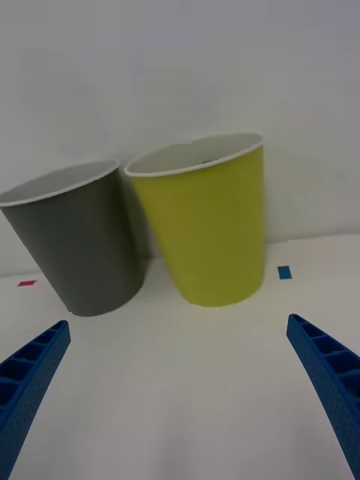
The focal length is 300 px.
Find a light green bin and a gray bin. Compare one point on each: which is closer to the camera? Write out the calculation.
Light green bin: pixel (214, 224), depth ≈ 38.3 cm
Gray bin: pixel (79, 240), depth ≈ 43.1 cm
Depths: 38.3 < 43.1
Closer: light green bin
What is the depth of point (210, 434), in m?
0.296
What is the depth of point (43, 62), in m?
0.469
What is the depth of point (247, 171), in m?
0.362
